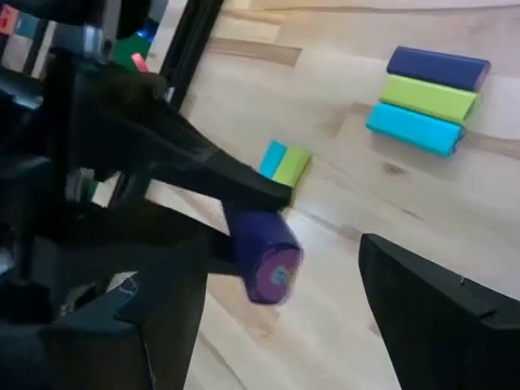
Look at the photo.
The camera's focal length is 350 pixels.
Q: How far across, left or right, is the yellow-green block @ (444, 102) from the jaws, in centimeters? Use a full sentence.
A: Taken left-right from the claw, the yellow-green block @ (444, 102) is located 13.2 cm to the right.
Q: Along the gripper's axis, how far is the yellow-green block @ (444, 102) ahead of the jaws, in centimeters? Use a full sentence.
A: Along where the gripper points, the separation between its tips and the yellow-green block @ (444, 102) is 18.1 cm.
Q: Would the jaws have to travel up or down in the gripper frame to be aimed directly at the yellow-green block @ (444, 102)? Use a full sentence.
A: For pointing at the yellow-green block @ (444, 102), the required vertical shift in the gripper's frame is up.
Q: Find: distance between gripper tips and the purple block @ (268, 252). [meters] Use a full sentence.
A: Right now, the purple block @ (268, 252) is 0.008 m from the gripper tips.
